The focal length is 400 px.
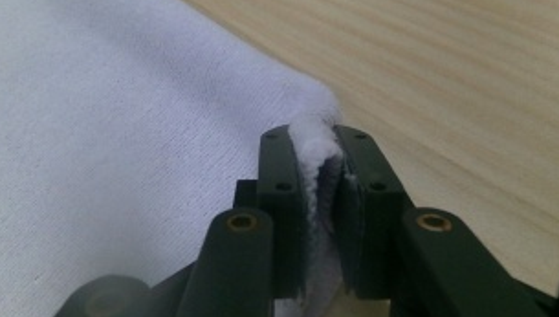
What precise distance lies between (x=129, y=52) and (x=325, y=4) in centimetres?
7.5

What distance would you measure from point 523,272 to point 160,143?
0.104 meters

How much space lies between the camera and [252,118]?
11.3 cm

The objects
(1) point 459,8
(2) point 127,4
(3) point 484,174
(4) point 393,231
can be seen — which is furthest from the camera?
(2) point 127,4

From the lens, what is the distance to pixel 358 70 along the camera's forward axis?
0.424 ft

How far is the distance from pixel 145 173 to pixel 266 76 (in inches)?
1.79

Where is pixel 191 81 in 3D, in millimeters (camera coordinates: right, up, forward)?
(-29, 25, 129)

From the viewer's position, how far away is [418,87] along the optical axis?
123mm

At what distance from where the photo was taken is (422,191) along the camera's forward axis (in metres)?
0.111

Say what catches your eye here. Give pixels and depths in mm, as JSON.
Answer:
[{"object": "cloth", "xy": [72, 127], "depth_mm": 136}]

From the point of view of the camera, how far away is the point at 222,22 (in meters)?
0.146

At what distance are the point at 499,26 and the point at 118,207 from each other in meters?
0.131

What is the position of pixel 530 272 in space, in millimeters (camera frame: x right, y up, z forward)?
(62, -28, 99)

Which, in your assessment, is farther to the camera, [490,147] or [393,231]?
[490,147]

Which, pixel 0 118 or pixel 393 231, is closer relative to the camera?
pixel 393 231

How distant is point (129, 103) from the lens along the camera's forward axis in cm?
13.4

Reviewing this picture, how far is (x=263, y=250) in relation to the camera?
6.2 cm

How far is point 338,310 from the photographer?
90 mm
